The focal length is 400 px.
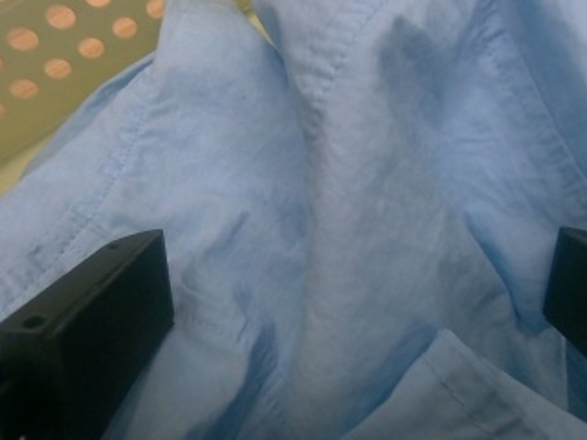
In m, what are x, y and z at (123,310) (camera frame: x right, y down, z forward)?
(-0.031, 0.017, 0.074)

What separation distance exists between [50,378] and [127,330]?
0.02m

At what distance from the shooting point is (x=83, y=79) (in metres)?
0.16

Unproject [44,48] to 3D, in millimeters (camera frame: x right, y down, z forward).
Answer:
(-89, -62, 147)

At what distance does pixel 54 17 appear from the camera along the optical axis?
0.461 feet

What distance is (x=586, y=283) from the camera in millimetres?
72

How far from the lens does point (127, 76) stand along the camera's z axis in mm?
163

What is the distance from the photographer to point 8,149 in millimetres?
172

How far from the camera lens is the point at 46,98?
0.532 ft

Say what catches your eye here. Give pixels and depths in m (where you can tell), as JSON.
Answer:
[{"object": "blue shirt", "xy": [367, 184]}, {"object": "basket wall", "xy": [8, 76], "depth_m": 0.149}]

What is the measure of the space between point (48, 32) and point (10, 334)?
0.13 meters

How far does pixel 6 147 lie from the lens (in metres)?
0.17

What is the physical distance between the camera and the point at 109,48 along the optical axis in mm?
158
